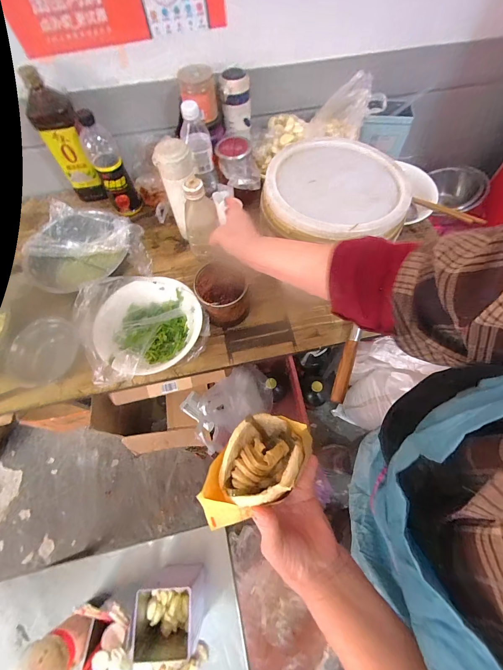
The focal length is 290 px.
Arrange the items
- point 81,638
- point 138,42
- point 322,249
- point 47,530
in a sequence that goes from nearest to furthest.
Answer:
point 322,249
point 81,638
point 138,42
point 47,530

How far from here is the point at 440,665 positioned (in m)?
0.192

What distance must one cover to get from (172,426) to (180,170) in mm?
808

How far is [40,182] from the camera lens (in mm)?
750

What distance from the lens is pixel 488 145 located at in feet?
3.152

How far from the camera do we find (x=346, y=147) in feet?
1.619

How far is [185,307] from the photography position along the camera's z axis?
56.7 centimetres

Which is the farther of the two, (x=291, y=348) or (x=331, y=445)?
(x=331, y=445)

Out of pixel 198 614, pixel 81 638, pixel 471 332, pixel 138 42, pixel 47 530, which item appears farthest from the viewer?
pixel 47 530

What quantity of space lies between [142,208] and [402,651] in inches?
33.37

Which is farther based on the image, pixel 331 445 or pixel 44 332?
pixel 331 445

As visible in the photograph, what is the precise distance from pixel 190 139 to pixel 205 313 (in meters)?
0.392

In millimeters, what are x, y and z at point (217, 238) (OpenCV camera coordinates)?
(-51, -147, 442)

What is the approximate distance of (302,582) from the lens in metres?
0.278

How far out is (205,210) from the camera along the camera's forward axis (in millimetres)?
482

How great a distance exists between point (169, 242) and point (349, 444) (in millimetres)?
938

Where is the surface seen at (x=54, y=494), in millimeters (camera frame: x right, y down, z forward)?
(-729, 592, 1076)

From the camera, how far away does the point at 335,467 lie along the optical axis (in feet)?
3.407

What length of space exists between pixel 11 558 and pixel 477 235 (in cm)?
152.1

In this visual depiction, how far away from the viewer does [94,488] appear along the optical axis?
108.6cm

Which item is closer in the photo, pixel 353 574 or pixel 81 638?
pixel 353 574

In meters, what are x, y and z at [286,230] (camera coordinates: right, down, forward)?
(0.053, -0.159, 0.444)

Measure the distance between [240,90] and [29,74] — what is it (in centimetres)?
39.9
